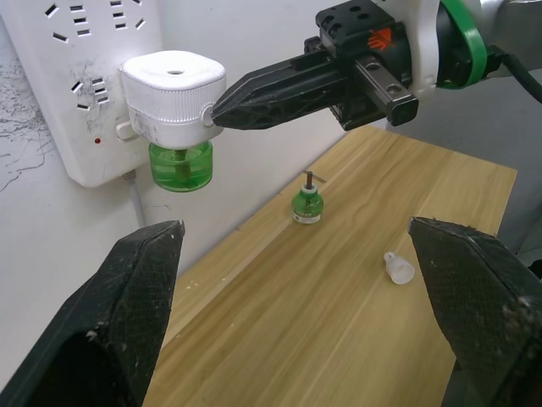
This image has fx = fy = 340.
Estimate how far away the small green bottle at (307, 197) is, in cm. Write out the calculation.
Real size ~ 7.2 cm
Endpoints: (307, 223), (308, 171)
Apparent size = sqrt((308 - 307)**2 + (223 - 171)**2) = 52 px
Depth = focal length * real size / apparent size = 340 * 7.2 / 52 = 47.1 cm
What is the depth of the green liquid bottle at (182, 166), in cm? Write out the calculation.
Real size ~ 4.0 cm
Endpoints: (150, 168), (212, 165)
Apparent size = sqrt((212 - 150)**2 + (168 - 165)**2) = 62 px
Depth = focal length * real size / apparent size = 340 * 4.0 / 62 = 21.9 cm
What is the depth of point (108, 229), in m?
0.29
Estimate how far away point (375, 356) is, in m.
0.32
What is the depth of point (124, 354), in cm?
6.2
